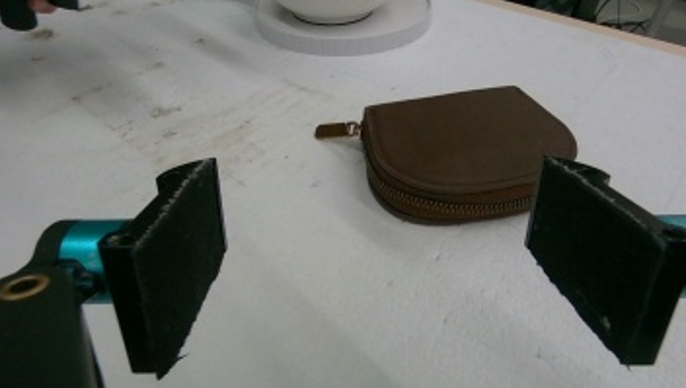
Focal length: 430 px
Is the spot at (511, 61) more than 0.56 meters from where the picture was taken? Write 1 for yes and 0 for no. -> 0
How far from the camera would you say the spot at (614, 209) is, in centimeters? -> Approx. 8.0 centimeters
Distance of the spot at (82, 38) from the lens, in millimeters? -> Approx. 394 millimeters
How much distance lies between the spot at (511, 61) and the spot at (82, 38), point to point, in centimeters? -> Approx. 38.2 centimeters
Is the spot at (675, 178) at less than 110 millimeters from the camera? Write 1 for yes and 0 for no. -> 0
